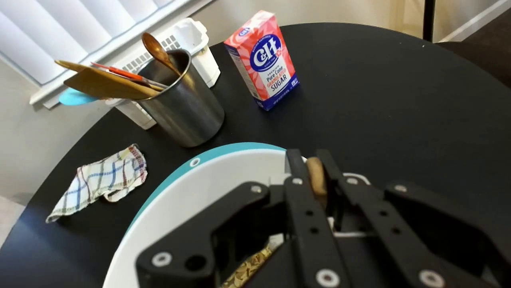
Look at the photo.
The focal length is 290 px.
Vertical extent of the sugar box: 17.2 centimetres
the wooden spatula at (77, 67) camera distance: 47.0 centimetres
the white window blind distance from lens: 76.4 centimetres
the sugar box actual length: 16.6 centimetres
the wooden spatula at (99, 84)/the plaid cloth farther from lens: the plaid cloth
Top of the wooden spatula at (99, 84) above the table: 26.6 centimetres
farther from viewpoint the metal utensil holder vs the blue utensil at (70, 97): the metal utensil holder
